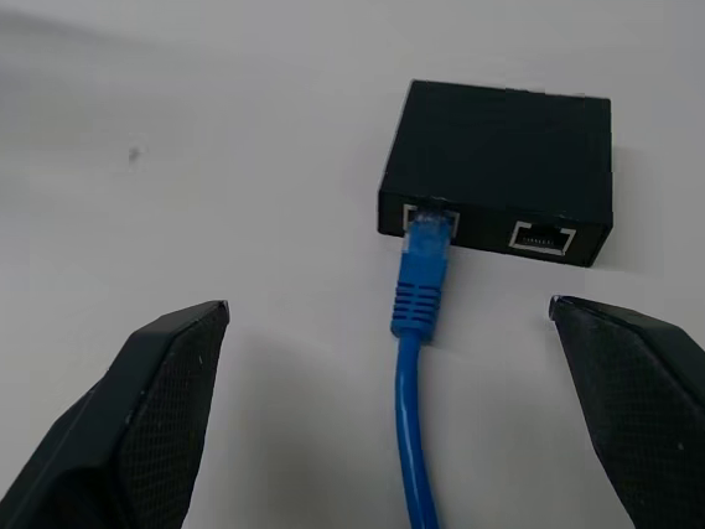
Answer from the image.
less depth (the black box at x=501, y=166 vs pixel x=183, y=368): pixel x=183, y=368
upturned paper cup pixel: not visible
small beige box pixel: not in view
